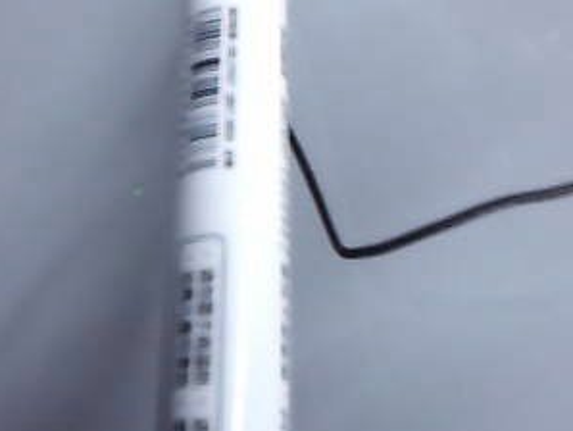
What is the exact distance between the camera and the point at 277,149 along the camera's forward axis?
110 mm

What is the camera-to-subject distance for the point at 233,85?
0.11 m

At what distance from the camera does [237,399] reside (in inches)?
3.69

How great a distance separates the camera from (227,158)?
0.10 meters

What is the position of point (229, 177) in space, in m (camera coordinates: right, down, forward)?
(-0.007, -0.004, 0.104)

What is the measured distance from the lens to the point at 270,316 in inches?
3.97

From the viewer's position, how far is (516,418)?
174 mm

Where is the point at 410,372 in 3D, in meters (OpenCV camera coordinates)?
(0.025, 0.031, 0.176)

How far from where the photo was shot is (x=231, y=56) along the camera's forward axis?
4.35 inches

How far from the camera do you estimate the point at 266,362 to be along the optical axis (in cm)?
9.8

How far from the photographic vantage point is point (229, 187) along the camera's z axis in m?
0.10
